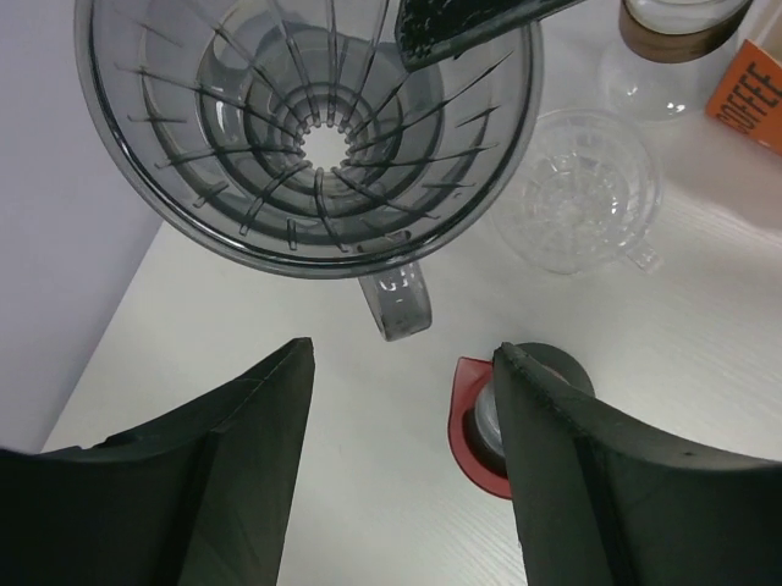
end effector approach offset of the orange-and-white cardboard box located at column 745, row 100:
19 centimeters
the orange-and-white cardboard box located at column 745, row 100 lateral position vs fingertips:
21 centimeters to the right
